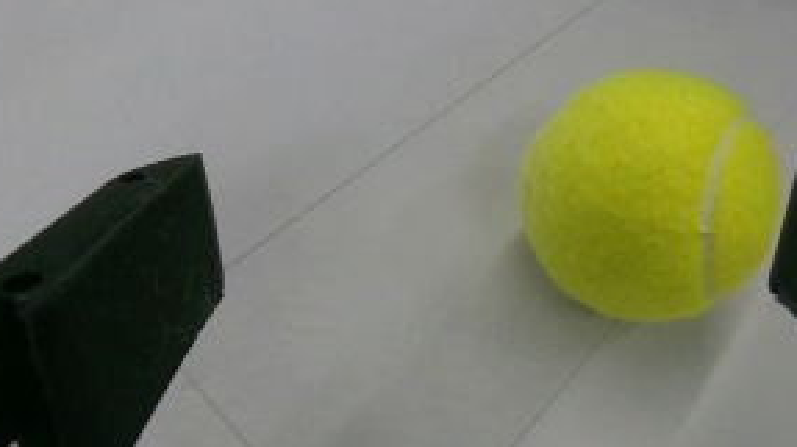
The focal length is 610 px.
Looking through the camera, the tennis ball is about 13.4 cm away.
The breadth of the tennis ball is about 6.1 cm.
